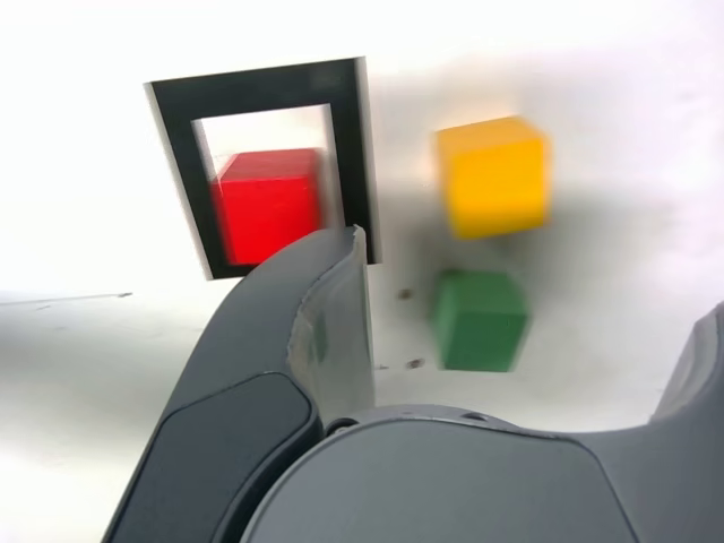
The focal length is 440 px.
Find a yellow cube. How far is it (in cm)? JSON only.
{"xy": [493, 161], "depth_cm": 18.5}
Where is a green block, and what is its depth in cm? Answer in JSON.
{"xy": [481, 313], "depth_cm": 21.6}
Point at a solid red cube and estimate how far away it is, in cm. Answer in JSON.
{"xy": [265, 189], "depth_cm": 18.3}
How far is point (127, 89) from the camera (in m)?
0.199
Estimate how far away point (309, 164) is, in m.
0.194
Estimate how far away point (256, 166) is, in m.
0.196
